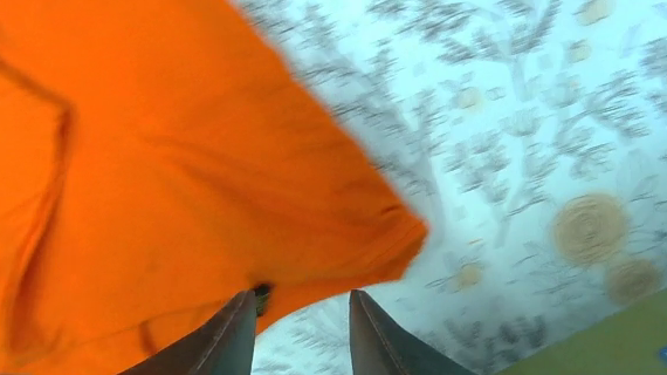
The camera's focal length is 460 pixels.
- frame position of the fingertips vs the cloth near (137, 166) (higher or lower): lower
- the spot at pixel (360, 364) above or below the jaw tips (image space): below
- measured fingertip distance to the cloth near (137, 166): 142 mm
